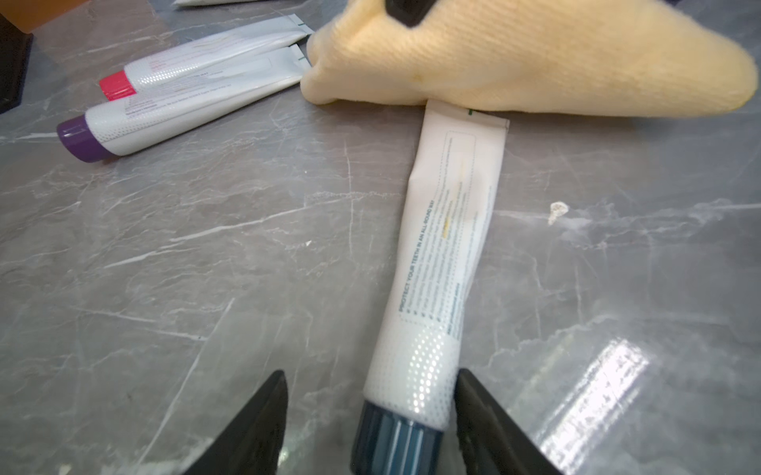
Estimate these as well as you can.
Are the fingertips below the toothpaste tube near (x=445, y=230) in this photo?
yes
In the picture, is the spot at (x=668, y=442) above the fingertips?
no
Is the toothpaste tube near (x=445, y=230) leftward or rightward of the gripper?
right
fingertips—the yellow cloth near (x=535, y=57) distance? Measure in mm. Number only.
138
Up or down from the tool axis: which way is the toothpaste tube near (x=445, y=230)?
up
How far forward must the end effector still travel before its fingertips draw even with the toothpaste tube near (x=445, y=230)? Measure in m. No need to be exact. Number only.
0.05
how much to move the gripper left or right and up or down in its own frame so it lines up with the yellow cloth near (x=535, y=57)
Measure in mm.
68 right and 99 up
